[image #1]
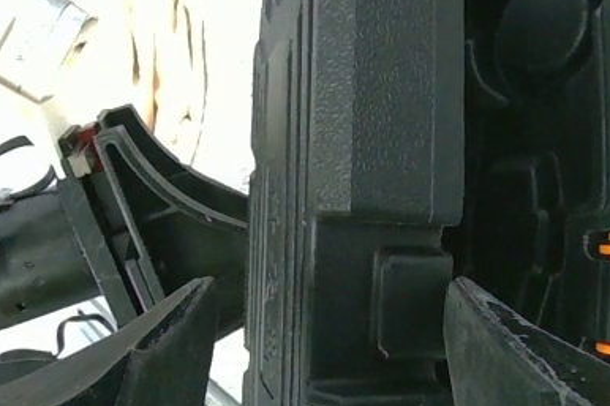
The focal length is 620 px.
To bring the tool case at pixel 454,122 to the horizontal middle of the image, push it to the left.
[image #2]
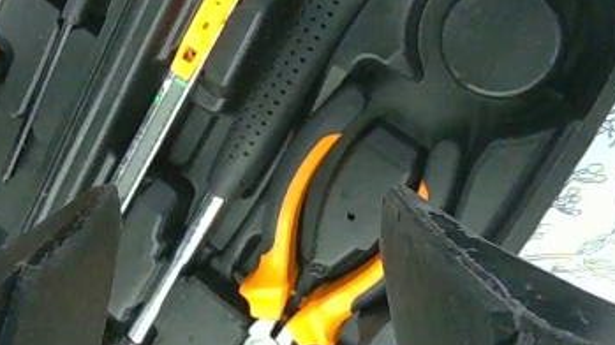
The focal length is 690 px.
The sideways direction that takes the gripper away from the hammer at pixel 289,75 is left.
